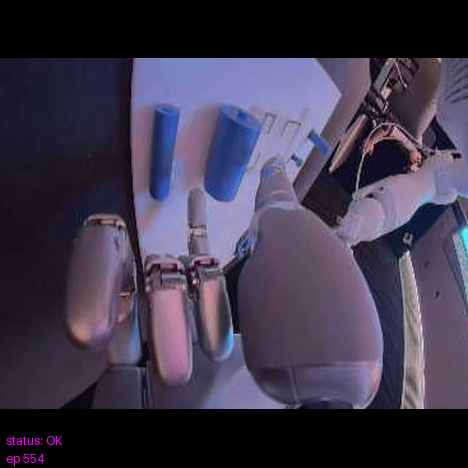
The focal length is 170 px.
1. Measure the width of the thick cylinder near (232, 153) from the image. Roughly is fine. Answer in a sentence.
From the image, the width of the thick cylinder near (232, 153) is estimated at 33 millimetres.
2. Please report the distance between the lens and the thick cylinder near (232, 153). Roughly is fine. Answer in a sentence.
The thick cylinder near (232, 153) appears at a camera distance of 123 millimetres.
